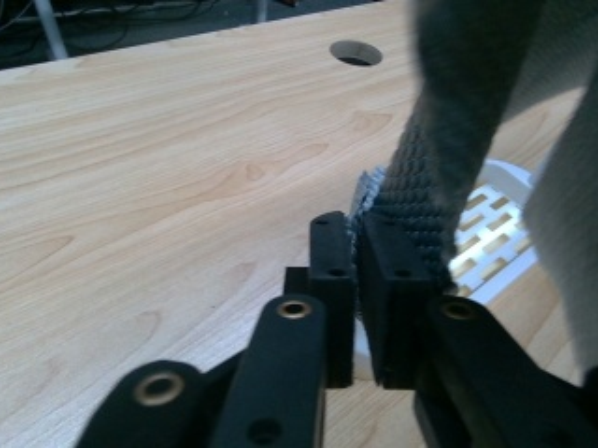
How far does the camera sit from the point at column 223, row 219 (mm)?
224 mm
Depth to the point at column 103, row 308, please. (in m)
0.183 m
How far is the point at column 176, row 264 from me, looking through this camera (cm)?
20.3 cm
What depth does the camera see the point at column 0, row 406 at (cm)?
15.4 cm
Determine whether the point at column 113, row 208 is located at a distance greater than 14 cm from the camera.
Yes
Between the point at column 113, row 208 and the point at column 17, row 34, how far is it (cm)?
169.2 cm
